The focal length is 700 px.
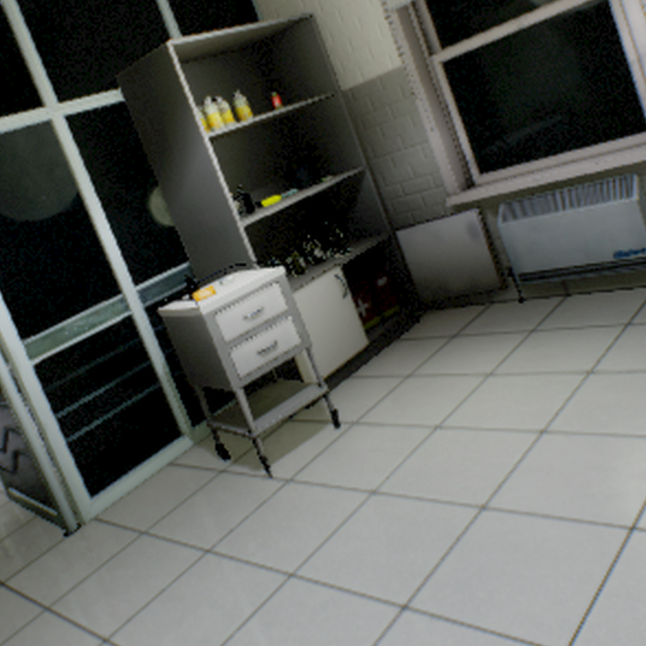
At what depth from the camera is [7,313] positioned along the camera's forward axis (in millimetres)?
3374

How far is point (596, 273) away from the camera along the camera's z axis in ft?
12.9

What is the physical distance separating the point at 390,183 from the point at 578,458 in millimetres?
2518

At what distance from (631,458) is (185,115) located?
2.58 m

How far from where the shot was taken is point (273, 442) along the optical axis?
12.3 ft

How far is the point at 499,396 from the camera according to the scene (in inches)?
131

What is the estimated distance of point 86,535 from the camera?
3486 mm

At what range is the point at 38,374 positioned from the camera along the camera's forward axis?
11.5 ft

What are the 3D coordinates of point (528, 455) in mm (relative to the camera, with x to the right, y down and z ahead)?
(756, 477, 2778)

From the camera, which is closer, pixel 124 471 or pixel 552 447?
pixel 552 447

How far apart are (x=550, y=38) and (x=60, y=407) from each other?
10.7ft

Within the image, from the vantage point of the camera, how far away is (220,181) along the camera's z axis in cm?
364

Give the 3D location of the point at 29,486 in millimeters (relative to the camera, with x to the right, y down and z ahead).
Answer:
(-1619, 875, 3877)

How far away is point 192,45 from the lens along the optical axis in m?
3.67

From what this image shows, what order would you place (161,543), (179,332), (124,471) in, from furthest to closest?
(124,471)
(179,332)
(161,543)

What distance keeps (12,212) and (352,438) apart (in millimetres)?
2039

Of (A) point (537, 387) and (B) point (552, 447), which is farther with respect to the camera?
(A) point (537, 387)

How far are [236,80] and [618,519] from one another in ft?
11.2

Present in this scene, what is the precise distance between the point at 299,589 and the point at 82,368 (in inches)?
70.3

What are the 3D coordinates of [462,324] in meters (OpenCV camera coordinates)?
(0.84, -0.02, 4.42)

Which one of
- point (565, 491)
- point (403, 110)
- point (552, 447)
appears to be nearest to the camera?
point (565, 491)

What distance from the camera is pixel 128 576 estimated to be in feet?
9.76

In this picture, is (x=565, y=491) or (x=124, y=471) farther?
(x=124, y=471)
